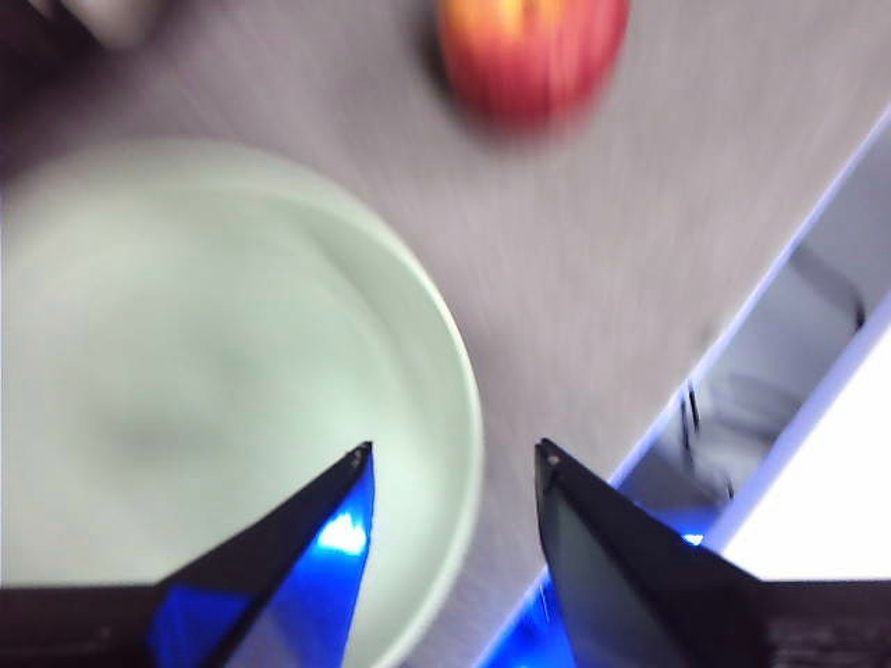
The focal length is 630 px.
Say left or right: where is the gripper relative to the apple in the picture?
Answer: left
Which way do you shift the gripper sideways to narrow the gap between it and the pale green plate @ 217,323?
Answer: left
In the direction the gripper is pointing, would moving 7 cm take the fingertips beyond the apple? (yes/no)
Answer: no
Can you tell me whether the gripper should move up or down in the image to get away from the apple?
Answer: down
